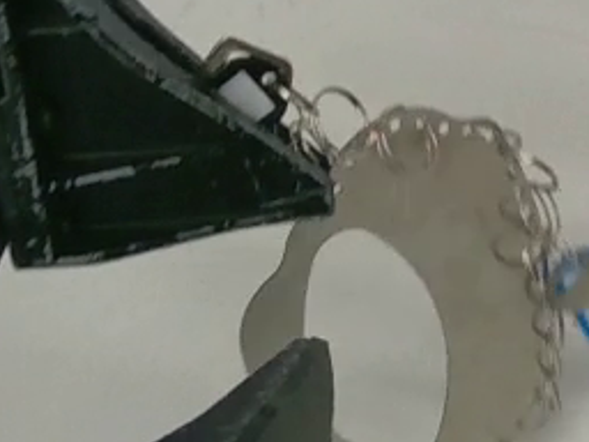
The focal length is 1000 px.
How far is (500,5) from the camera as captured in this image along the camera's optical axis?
0.632 meters

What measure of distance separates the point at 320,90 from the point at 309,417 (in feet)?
1.774

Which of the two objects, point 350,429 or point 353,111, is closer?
point 350,429

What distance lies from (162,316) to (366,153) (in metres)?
0.296

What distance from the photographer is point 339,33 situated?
688 mm

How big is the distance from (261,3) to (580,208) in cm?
33.3

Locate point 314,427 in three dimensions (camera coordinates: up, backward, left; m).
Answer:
(-0.027, -0.131, -0.003)

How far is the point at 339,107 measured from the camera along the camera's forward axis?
25.21 inches

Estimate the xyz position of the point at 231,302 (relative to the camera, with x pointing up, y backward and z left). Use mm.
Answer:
(-46, -578, 33)

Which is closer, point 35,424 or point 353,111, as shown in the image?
point 35,424

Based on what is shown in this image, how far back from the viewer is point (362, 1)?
0.698m

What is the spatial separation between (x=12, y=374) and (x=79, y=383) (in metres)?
0.051

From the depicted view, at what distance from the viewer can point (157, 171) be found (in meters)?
0.275

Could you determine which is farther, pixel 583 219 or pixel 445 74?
pixel 445 74

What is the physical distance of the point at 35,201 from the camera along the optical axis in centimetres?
26.1

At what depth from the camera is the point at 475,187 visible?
1.051ft

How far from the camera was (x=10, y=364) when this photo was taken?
2.057 feet
